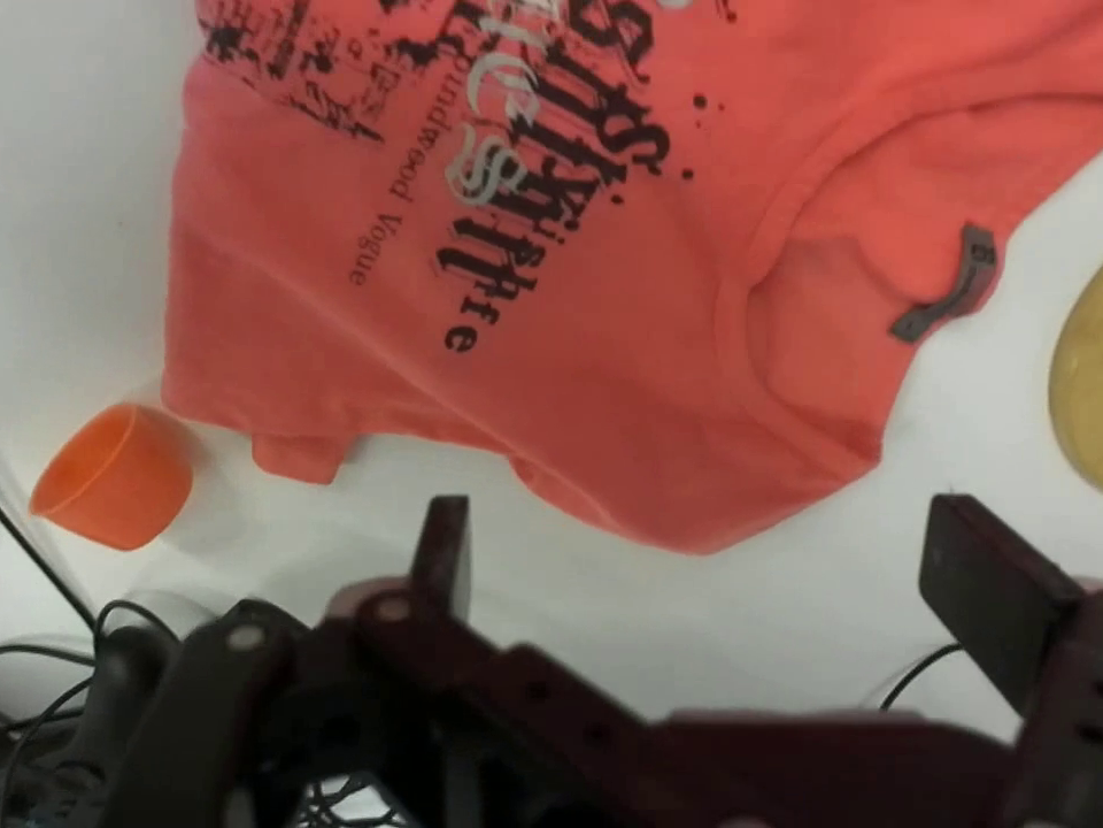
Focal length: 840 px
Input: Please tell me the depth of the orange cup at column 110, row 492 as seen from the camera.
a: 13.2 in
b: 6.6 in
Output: a
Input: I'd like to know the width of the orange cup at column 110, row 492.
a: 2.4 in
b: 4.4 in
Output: a
